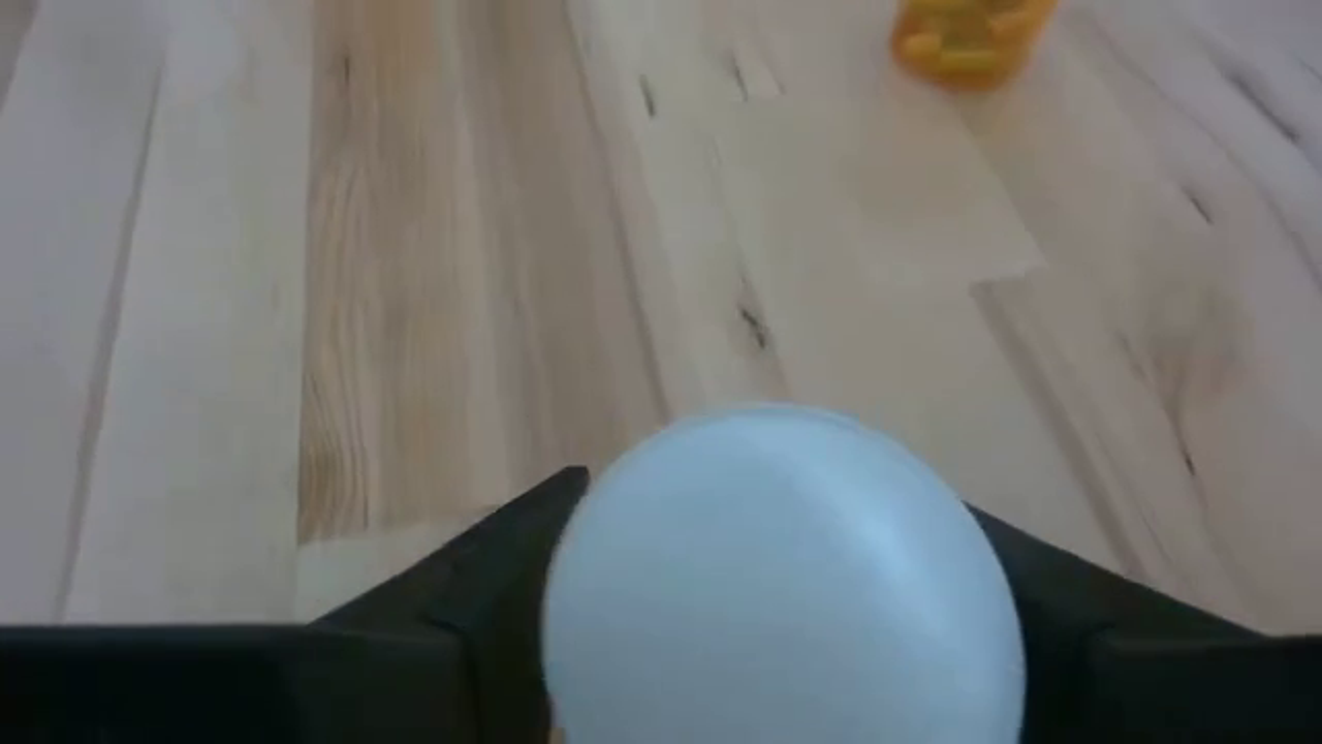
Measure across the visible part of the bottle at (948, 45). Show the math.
Physical size ≈ 3.6 cm
Opposite edges: (893, 45), (1031, 45)
Apparent size = 1031 − 893 = 138 px
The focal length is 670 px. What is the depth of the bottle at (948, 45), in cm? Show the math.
Depth = focal length × physical size / apparent size = 670 × 3.6 / 138 = 17.5 cm
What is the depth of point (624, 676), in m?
0.062
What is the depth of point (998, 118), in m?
0.181
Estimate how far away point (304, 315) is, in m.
0.158
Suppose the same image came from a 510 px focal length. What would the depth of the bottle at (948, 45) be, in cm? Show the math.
Depth = focal length × physical size / apparent size = 510 × 3.6 / 138 = 13.3 cm
